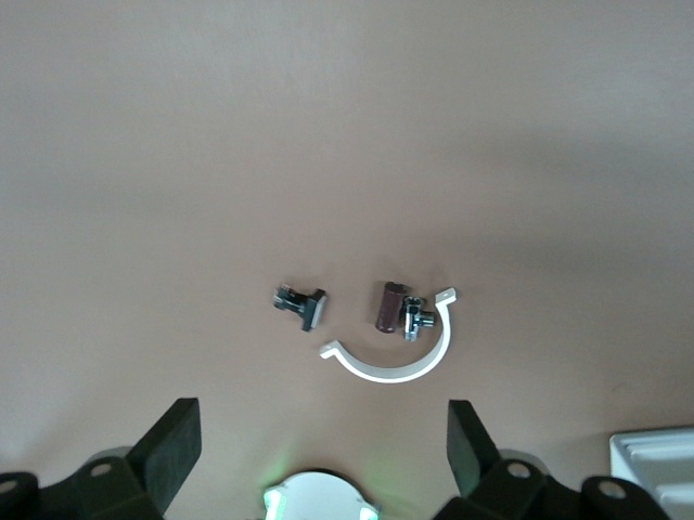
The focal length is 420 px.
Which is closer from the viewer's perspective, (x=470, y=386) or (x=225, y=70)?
(x=225, y=70)

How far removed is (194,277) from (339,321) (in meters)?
0.206

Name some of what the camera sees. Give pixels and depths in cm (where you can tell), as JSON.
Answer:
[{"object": "brown clip", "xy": [388, 309], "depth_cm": 53.2}, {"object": "black clip", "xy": [304, 306], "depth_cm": 54.8}, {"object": "white half-ring", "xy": [396, 366]}]

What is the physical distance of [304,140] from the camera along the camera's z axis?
0.485m

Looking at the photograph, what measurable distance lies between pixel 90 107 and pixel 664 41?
0.625 m

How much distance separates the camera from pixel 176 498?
749 mm

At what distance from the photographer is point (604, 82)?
0.429 meters

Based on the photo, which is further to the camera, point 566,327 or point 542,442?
point 542,442

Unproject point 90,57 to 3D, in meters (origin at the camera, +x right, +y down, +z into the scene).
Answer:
(-0.296, -0.236, 0.475)

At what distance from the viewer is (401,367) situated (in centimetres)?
58.9

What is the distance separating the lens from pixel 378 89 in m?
0.456

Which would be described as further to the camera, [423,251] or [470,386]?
[470,386]

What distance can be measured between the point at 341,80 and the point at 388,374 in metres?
0.381

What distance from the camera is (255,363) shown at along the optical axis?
0.615 m

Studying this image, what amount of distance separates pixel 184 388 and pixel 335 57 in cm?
51.8

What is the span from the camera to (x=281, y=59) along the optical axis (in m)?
0.454

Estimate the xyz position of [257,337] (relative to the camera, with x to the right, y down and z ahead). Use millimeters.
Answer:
(-132, 103, 597)

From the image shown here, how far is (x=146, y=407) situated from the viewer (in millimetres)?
672
